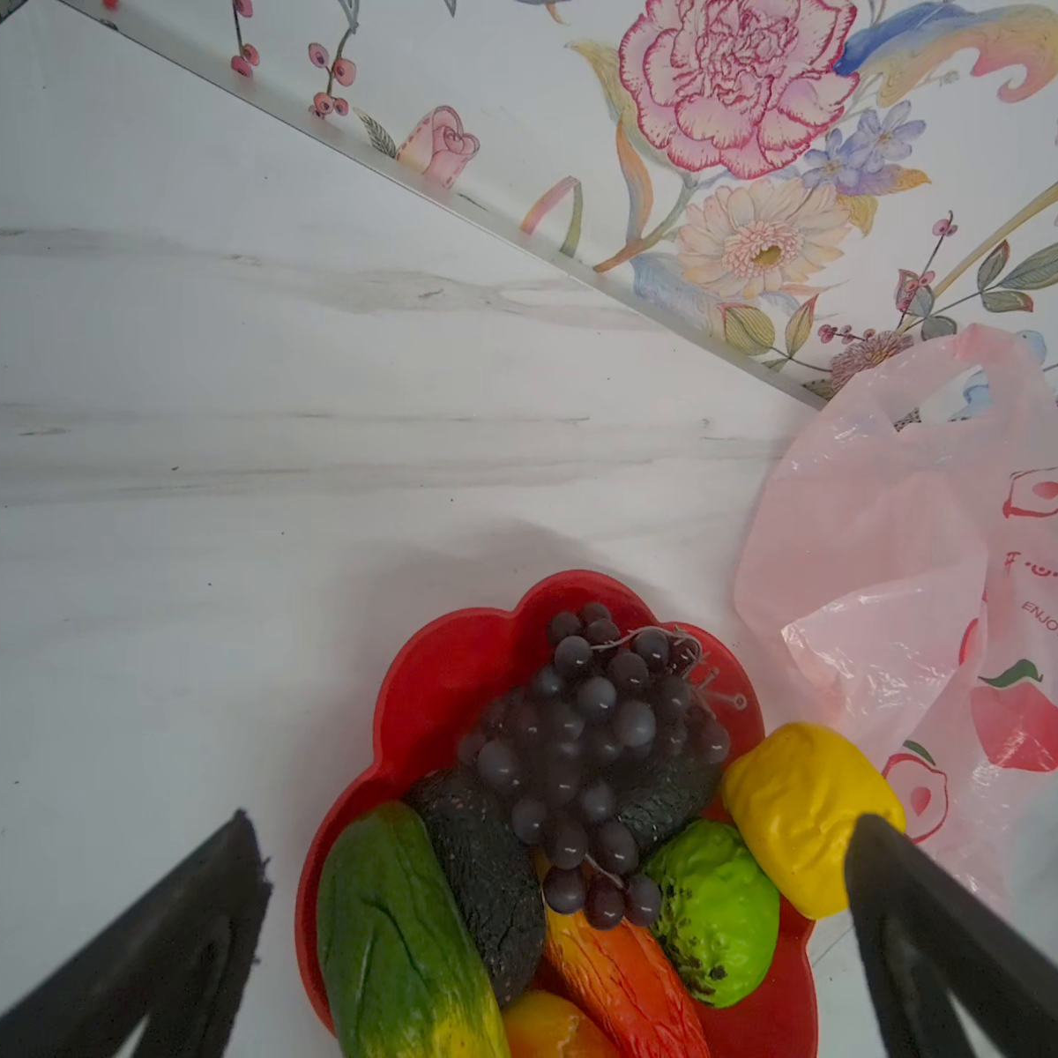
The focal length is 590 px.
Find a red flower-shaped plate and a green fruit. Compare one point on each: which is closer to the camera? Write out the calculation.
Red flower-shaped plate: pixel (473, 651), depth ≈ 27.9 cm
Green fruit: pixel (715, 931), depth ≈ 25.1 cm
Comparison: 25.1 < 27.9
Closer to the camera: green fruit
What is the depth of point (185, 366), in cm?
31.0
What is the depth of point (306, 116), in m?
0.437
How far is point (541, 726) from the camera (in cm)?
26.7
